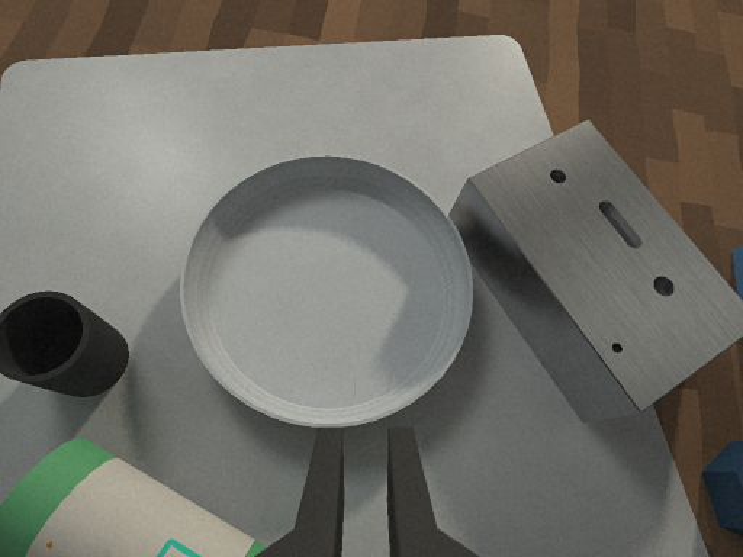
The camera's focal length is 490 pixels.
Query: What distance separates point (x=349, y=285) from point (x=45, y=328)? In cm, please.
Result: 12.6
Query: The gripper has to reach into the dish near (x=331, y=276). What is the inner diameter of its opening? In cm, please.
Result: 12.4
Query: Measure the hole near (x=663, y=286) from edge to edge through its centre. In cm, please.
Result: 0.9
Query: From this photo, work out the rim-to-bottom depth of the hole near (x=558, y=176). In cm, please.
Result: 0.6
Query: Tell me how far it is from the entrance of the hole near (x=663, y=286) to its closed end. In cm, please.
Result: 0.6
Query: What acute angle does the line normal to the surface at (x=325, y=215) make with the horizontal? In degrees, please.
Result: 90
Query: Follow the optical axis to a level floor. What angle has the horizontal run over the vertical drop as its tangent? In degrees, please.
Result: 22
